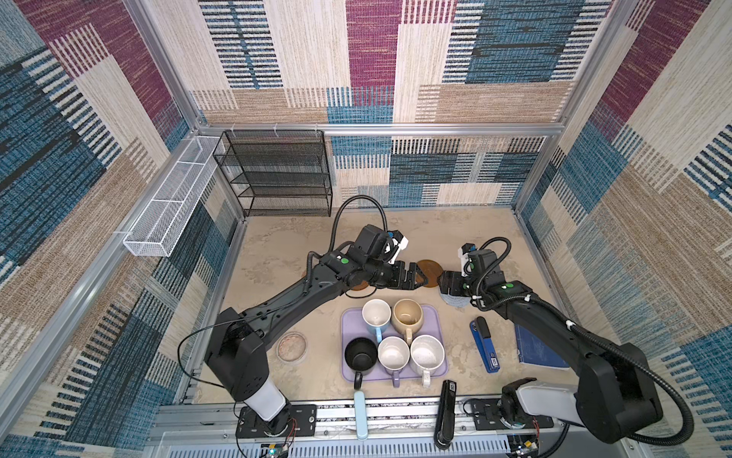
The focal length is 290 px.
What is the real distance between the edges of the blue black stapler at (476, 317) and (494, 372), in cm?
15.2
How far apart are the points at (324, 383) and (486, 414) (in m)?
0.43
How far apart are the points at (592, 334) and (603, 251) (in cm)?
46.8
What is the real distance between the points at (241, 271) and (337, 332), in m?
0.43
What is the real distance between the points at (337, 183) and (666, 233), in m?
0.97
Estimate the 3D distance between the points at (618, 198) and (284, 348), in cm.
101.8
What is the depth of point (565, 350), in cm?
48.8
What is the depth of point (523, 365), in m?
0.83
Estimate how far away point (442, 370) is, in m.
0.82
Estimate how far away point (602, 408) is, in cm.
42.1
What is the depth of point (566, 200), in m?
0.97
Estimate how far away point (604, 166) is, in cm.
80.3
